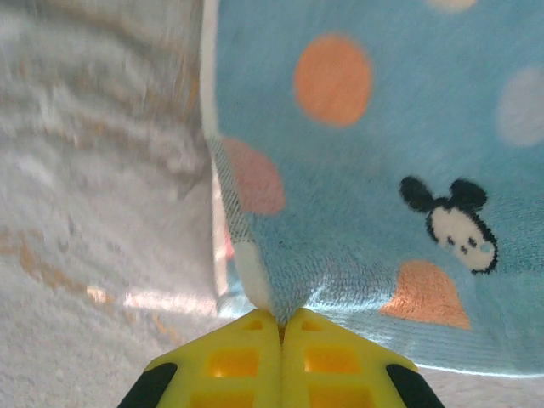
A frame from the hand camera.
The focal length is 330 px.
- What's the camera depth reading for point (101,211)? Tell me briefly.
- 16.8 cm.
- Are the camera and point (524,206) separated by more than 40 cm?
- no
- how far point (110,255) from point (93,379)
Tell me briefly.
- Close to 7.4 cm.
- In this image, is point (67,307) over 8 cm away from the camera?
- yes
- how far away is point (485,50) from point (524,206)
Answer in a sentence.
- My estimate is 8.9 cm.
- Checking: how far is point (93,379) from my camera right now? Tell me briefly.
- Estimated at 18.5 cm.
- At what distance from the camera does point (110,255) appear? Tell me briefly.
- About 17.3 cm.
- I'd like the distance from the camera to point (485,50). Tell me briefly.
- Close to 18.2 cm.
